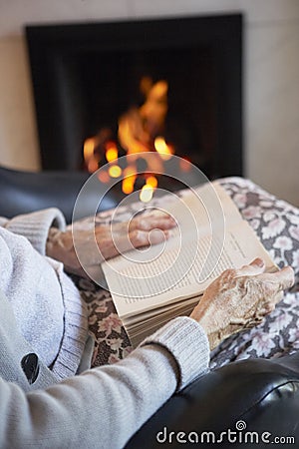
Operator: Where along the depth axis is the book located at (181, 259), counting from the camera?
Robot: 127 centimetres.
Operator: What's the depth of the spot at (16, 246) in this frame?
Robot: 122 centimetres.
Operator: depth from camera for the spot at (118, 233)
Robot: 136 centimetres.
